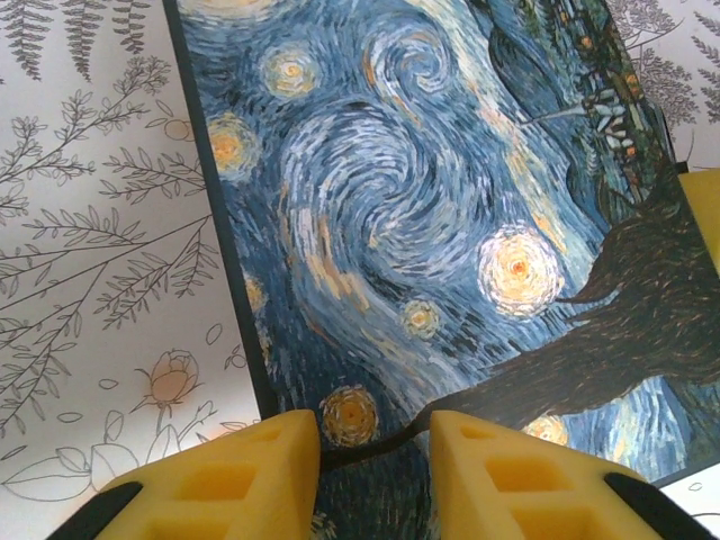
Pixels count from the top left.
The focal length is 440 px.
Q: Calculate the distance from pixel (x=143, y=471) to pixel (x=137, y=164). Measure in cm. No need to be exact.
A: About 14 centimeters.
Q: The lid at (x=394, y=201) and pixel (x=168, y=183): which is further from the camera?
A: Pixel (x=168, y=183).
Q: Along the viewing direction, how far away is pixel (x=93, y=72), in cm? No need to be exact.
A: About 18 centimeters.
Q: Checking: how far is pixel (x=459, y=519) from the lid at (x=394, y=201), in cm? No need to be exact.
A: About 7 centimeters.
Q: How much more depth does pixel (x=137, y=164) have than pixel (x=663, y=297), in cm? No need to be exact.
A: About 6 centimeters.
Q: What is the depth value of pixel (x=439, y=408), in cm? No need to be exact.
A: About 10 centimeters.
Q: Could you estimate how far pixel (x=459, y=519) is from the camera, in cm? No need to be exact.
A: About 7 centimeters.
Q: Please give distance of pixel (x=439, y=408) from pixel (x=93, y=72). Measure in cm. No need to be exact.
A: About 19 centimeters.
